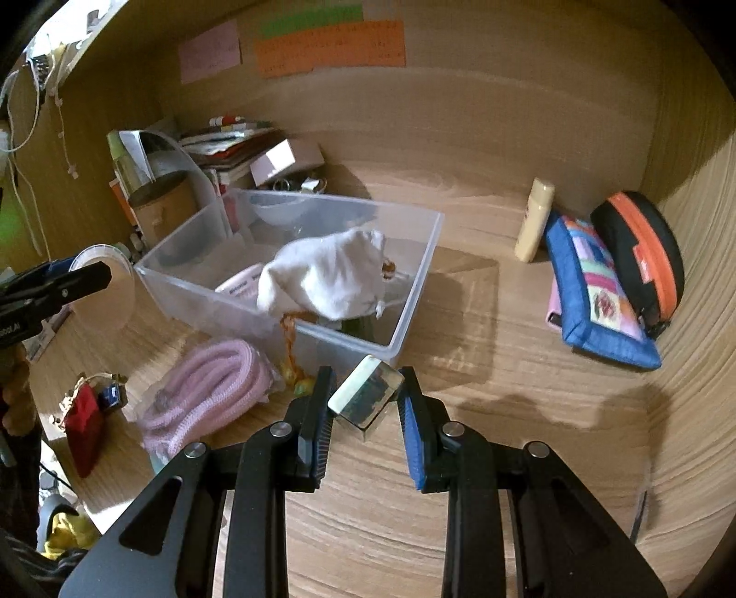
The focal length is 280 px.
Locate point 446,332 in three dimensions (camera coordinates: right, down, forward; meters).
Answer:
(0.072, 0.023, 0.240)

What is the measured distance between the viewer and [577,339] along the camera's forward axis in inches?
6.94

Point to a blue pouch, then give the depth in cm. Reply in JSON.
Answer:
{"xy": [598, 295], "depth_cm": 17.7}

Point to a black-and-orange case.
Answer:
[644,249]

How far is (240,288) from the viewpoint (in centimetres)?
20.1

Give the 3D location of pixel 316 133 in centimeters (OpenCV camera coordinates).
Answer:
(-6.4, -23.4, 33.3)

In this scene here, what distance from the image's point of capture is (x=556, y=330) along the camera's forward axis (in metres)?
0.232

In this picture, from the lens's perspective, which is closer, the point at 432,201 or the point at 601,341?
the point at 601,341

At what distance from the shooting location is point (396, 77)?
0.249 m

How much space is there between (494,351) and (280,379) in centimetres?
17.4

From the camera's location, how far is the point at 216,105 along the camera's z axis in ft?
1.076

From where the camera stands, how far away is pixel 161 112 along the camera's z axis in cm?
34.4

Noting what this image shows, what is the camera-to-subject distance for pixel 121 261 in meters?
0.141

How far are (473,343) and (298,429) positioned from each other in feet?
0.619

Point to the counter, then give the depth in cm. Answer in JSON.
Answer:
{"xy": [567, 418], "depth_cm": 17.0}

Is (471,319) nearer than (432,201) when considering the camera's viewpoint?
Yes

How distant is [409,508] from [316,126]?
1.381 feet

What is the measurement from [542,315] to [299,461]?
0.879 feet

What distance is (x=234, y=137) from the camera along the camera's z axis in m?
0.285

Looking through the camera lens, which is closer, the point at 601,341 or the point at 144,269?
the point at 601,341
